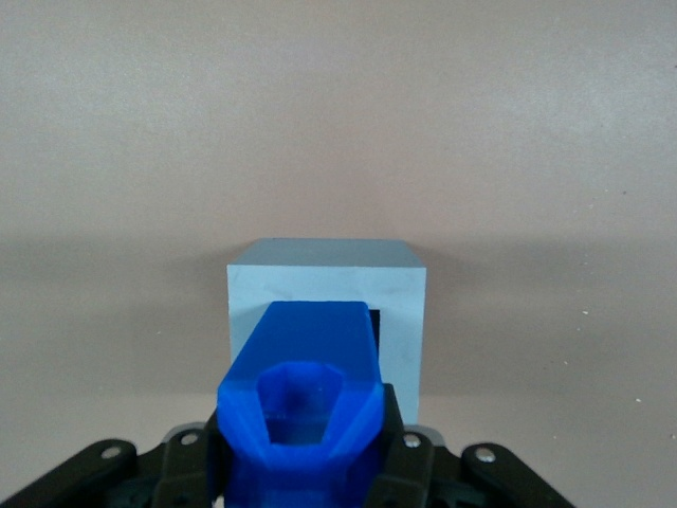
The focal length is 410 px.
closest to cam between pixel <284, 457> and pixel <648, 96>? Pixel <284, 457>.
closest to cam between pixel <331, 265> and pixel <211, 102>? Pixel <331, 265>.
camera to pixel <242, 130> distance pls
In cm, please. Approx. 24.6 cm.
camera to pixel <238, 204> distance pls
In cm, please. Approx. 25.5 cm.
